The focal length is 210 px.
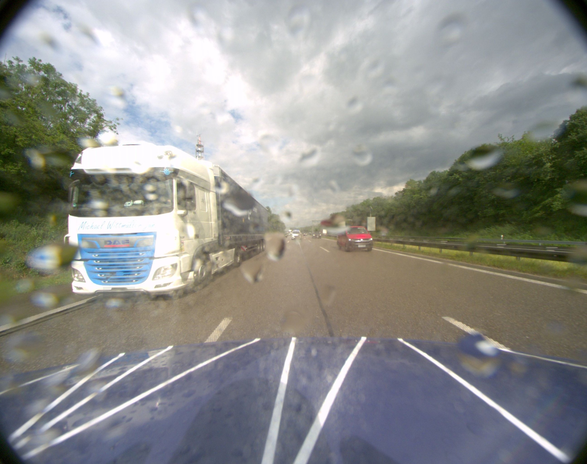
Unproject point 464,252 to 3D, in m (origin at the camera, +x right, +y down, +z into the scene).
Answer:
(7.84, 0.86, 9.53)

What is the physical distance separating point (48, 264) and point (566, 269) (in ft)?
68.7

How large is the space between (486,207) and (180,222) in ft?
179

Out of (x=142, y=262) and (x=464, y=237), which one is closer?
(x=142, y=262)

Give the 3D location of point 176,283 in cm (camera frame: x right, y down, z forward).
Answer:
(-272, 113, 476)

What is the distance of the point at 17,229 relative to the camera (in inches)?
418

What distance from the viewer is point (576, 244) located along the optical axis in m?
20.6

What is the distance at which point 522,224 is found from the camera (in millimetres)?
31829

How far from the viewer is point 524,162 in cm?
3476

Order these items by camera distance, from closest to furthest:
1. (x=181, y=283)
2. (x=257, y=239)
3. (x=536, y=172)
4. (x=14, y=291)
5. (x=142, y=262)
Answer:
(x=142, y=262)
(x=181, y=283)
(x=14, y=291)
(x=257, y=239)
(x=536, y=172)

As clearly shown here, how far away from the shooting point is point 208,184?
6.48 meters

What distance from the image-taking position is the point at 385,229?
78925 mm

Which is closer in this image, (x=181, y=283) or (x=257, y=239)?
(x=181, y=283)

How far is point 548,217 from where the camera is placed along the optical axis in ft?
96.4

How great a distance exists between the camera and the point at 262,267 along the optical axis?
1093 centimetres

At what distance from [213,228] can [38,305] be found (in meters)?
4.75

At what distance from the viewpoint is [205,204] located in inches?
250

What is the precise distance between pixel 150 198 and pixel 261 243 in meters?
10.1

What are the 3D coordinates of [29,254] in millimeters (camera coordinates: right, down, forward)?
(-12432, 944, 9657)

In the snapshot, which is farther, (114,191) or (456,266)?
(456,266)

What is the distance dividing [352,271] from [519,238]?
3585 cm

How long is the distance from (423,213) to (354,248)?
50577mm

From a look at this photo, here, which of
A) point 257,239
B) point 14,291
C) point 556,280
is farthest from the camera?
point 257,239
